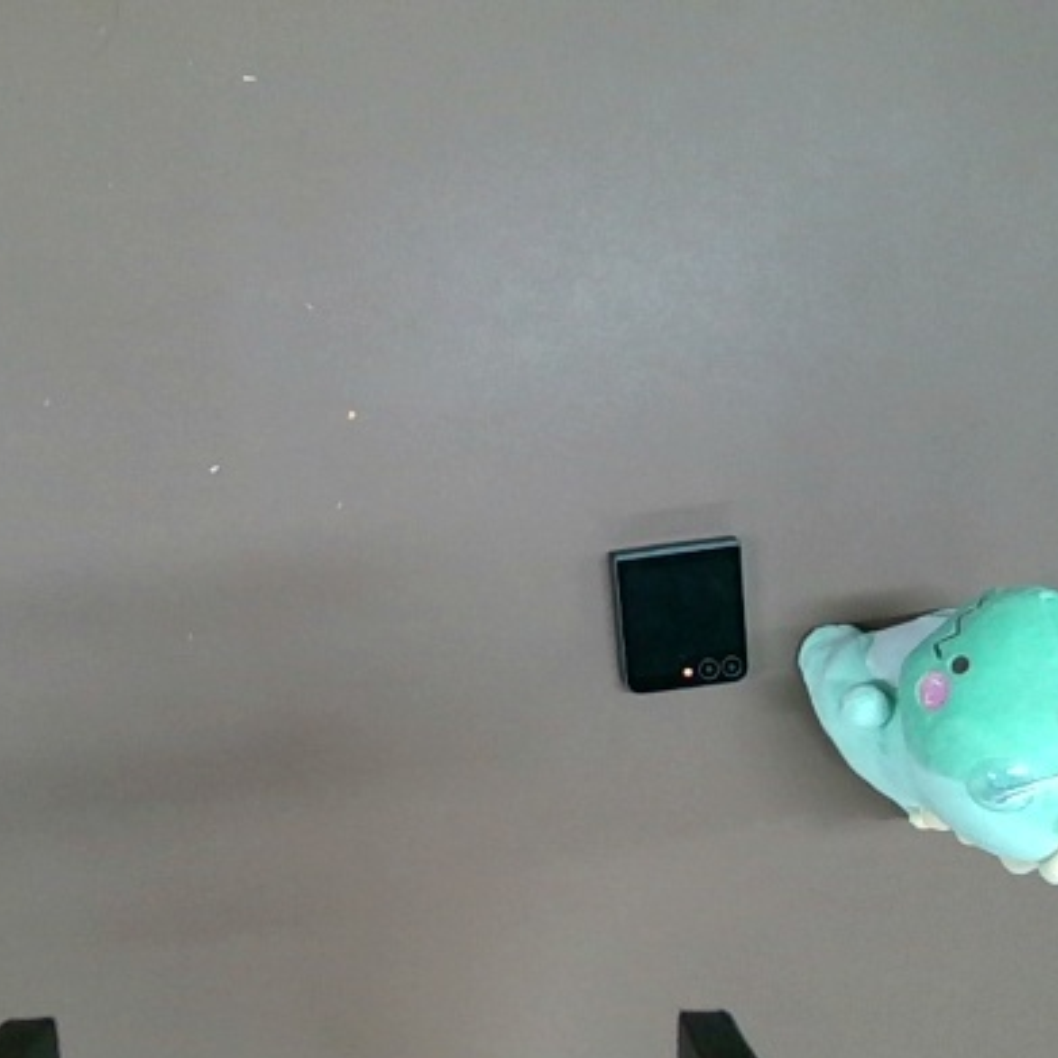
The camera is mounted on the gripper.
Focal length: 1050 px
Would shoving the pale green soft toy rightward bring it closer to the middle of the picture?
no

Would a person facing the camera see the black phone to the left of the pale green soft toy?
no

